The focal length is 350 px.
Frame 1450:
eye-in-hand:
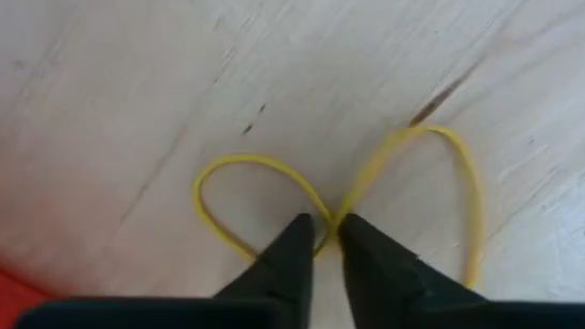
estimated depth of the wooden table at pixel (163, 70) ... 8.8 centimeters
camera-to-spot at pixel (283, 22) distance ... 8.3 centimeters
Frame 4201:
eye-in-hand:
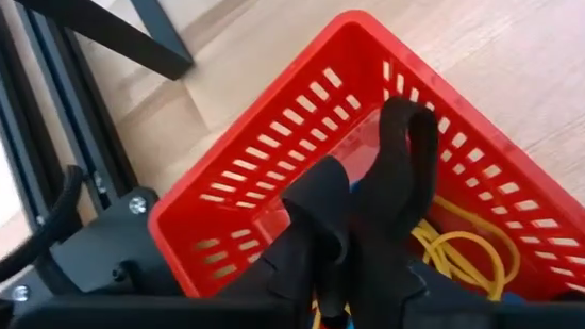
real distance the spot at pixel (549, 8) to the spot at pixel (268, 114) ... 12.5 centimeters
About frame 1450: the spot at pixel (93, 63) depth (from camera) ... 9.0 centimeters
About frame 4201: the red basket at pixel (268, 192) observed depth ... 17.0 centimeters
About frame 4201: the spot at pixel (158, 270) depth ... 17.5 centimeters
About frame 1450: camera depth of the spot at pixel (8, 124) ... 9.5 centimeters
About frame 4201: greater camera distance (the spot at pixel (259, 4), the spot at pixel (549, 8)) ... the spot at pixel (259, 4)
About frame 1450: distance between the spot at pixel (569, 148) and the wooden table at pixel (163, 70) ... 10.4 centimeters
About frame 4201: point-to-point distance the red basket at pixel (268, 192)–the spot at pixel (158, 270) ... 7.0 centimeters
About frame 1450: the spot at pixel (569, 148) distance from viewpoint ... 8.4 centimeters
